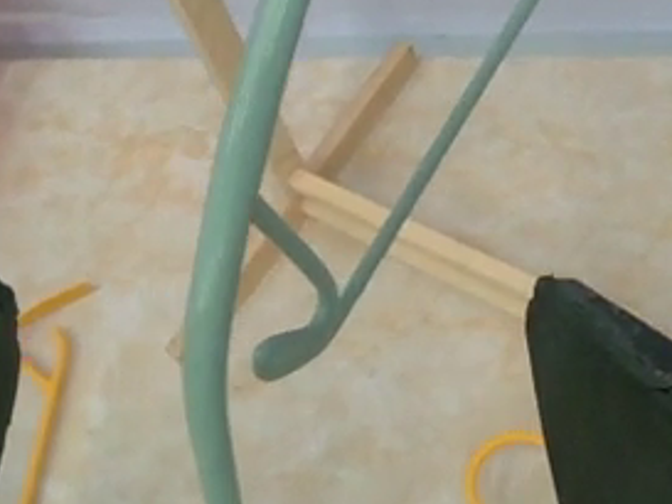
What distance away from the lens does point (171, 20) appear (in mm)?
856

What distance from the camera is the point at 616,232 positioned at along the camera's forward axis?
0.664m

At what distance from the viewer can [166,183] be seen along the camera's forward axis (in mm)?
775

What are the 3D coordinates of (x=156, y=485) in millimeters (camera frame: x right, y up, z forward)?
(-110, -141, 662)

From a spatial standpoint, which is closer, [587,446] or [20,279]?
[587,446]

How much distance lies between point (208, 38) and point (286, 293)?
19.8 centimetres

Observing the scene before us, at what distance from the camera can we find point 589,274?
65.5 cm

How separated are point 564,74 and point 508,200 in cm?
10.7

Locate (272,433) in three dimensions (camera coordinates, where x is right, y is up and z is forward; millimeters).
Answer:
(-39, -109, 657)

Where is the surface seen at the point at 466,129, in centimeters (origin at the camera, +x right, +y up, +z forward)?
(8.9, 8.6, 73.2)

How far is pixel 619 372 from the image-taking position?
0.367ft

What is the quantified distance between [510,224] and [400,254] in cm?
7.3

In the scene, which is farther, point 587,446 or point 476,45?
point 476,45

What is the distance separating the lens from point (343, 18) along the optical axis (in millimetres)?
803

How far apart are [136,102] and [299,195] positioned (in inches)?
7.59

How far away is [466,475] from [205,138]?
32.0 centimetres

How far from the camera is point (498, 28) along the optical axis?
0.764 meters

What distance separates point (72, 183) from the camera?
79.8cm

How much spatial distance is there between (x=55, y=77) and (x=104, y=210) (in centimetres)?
15.3

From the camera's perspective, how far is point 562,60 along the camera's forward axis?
2.420ft
